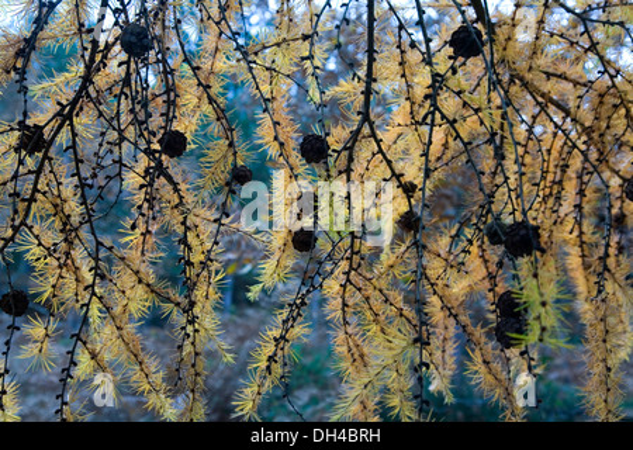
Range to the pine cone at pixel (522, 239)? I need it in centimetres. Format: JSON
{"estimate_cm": 63.3}
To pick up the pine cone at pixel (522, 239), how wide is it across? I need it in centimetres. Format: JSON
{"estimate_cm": 2.6}
